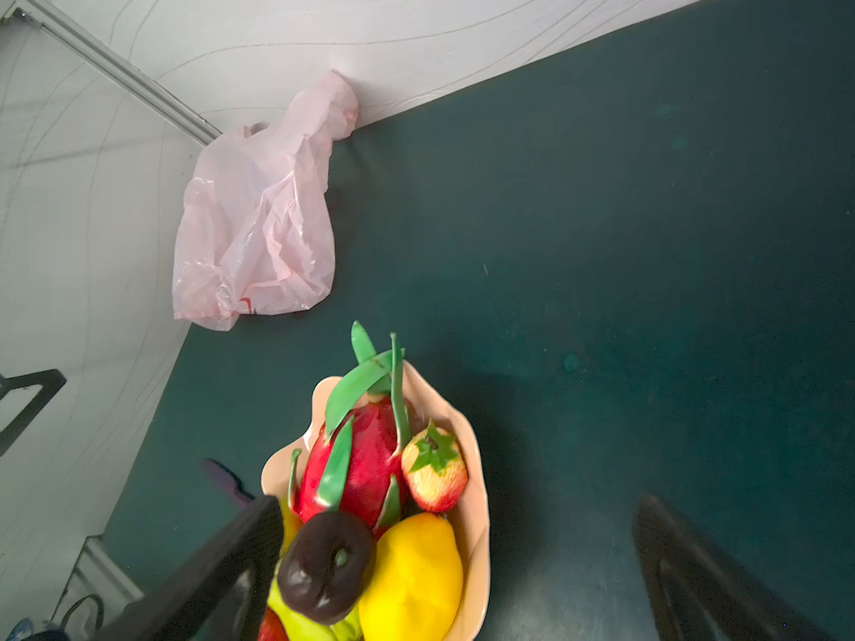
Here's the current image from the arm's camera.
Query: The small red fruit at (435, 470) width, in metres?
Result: 0.045 metres
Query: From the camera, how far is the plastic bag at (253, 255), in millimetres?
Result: The camera is 511 millimetres from the plastic bag at (253, 255).
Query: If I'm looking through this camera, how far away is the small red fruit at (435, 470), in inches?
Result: The camera is 10.5 inches from the small red fruit at (435, 470).
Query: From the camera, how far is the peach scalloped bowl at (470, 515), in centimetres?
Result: Approximately 26.9 centimetres.
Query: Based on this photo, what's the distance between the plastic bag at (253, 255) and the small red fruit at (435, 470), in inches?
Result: Just about 16.1 inches.
